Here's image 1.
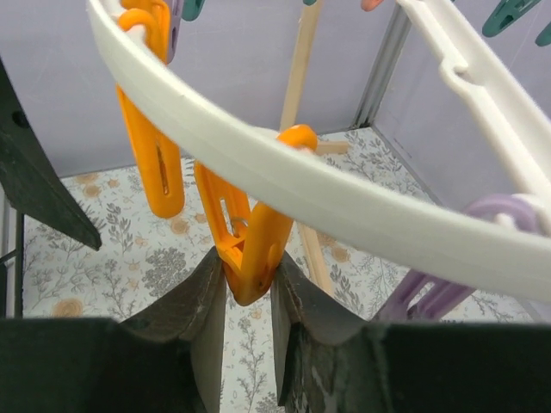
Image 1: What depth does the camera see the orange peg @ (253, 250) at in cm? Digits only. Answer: 11.2
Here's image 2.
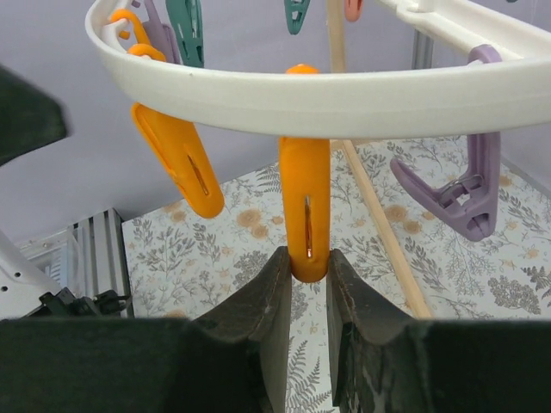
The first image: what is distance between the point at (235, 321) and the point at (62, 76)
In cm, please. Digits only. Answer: 45.3
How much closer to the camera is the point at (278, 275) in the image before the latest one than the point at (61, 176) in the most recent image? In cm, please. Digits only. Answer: 58.6
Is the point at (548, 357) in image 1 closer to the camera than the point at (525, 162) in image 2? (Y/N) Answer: Y
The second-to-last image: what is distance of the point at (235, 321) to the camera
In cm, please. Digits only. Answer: 51.0
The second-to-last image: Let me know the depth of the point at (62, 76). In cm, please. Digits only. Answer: 55.1
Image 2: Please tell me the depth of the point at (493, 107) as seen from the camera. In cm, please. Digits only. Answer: 7.6
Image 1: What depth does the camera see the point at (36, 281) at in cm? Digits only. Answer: 50.1
